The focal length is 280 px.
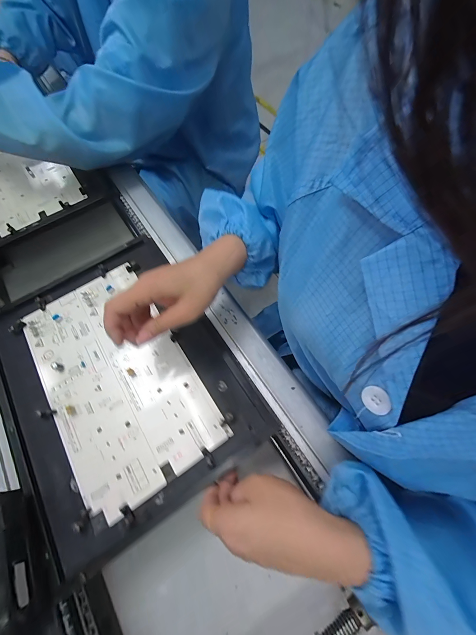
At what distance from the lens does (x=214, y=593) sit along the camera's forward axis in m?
0.376

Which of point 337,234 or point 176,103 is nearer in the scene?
point 337,234

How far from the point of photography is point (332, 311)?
0.226m

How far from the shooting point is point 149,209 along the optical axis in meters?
0.445

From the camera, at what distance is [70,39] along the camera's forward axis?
57.1cm

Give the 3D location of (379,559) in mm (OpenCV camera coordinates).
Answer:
(100, 172, 223)

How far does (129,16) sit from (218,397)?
0.527m

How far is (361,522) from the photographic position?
240 mm

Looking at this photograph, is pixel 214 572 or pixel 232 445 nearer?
pixel 232 445

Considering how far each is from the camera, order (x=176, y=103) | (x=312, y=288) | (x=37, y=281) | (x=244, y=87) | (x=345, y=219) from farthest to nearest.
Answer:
(x=244, y=87) → (x=37, y=281) → (x=176, y=103) → (x=312, y=288) → (x=345, y=219)

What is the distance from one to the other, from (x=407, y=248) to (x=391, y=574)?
22.4 cm

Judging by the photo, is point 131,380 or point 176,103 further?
point 176,103

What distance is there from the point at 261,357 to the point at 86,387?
8.93 inches

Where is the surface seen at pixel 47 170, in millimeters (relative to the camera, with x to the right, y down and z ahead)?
(-365, -282, 496)

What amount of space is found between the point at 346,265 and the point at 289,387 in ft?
0.629

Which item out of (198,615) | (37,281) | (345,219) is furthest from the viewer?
(37,281)

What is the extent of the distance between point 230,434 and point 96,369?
7.51 inches

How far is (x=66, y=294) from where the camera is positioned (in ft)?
1.327

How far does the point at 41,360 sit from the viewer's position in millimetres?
366

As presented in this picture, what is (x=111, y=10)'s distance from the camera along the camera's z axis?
0.353m

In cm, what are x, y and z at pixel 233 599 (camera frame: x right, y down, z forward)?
(-0.7, 34.3, 37.3)

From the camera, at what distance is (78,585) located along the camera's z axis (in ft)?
0.930

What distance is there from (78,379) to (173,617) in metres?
0.307
